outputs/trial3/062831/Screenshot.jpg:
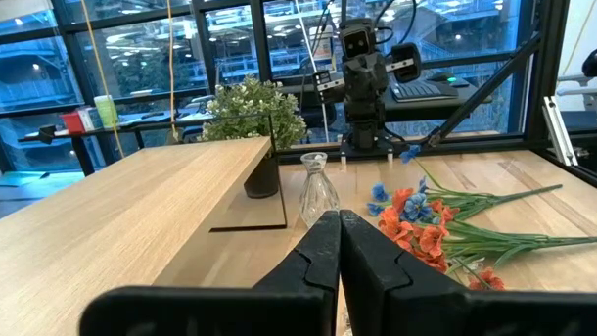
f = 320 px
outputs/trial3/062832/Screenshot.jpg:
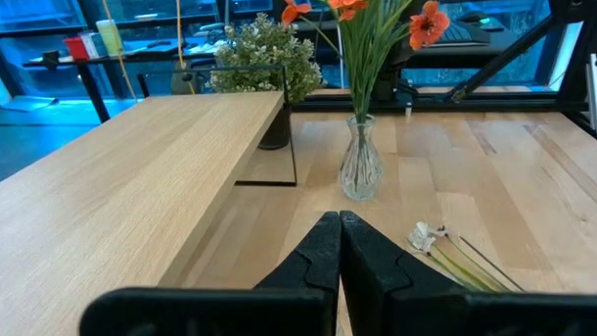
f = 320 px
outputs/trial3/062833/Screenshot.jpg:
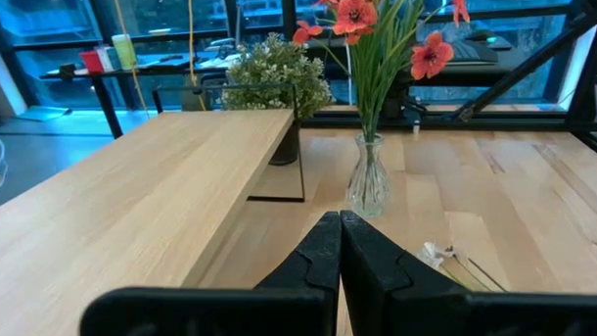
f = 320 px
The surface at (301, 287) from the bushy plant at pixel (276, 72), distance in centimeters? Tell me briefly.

I get 47.2 centimeters.

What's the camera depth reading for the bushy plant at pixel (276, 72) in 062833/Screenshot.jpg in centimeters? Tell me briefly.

I'd estimate 49.7 centimeters.

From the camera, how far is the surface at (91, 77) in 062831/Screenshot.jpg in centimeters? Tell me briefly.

319.5 centimeters from the camera.

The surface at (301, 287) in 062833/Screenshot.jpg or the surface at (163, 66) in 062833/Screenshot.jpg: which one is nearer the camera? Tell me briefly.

The surface at (301, 287) in 062833/Screenshot.jpg sits closer.

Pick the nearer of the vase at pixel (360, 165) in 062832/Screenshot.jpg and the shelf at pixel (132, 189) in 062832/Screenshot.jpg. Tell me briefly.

The shelf is the nearer one.

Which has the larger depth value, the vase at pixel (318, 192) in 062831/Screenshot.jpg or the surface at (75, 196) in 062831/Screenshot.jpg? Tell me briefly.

The vase at pixel (318, 192) in 062831/Screenshot.jpg is farther.

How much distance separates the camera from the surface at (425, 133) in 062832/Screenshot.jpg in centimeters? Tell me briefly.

60.9 centimeters, roughly.

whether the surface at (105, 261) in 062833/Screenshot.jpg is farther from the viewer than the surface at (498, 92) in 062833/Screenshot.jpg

nope

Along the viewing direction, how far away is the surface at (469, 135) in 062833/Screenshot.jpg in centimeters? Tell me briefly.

It's about 65.9 centimeters away.

